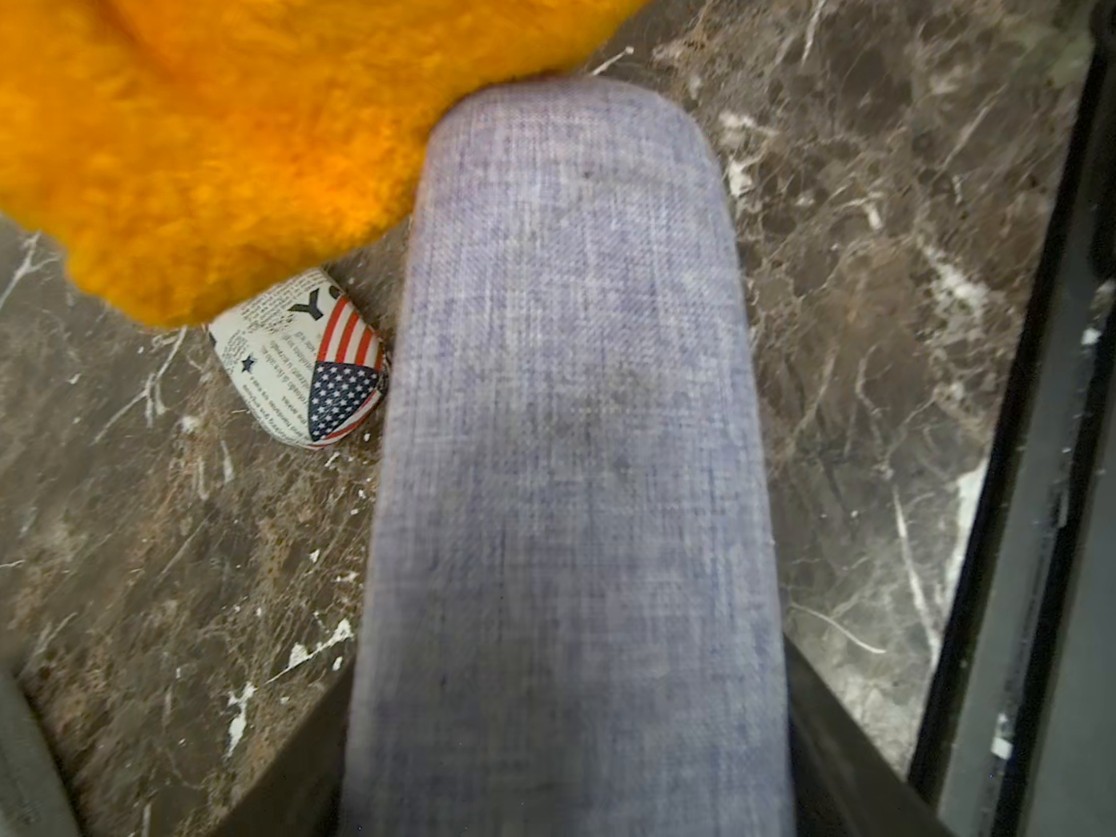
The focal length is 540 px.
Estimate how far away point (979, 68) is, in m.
0.214
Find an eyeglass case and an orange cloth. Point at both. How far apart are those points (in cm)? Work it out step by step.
Eyeglass case: pixel (570, 417), depth ≈ 7.7 cm
Orange cloth: pixel (211, 85), depth ≈ 8.3 cm
Offset across the image ≈ 7.3 cm
Depth offset = 8.3 - 7.7 = 0.6 cm
Straight-line distance = √(offset across the image² + depth offset²) = √(7.3² + 0.6²) = 7.3 cm
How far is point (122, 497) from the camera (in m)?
0.291
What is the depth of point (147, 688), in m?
0.243
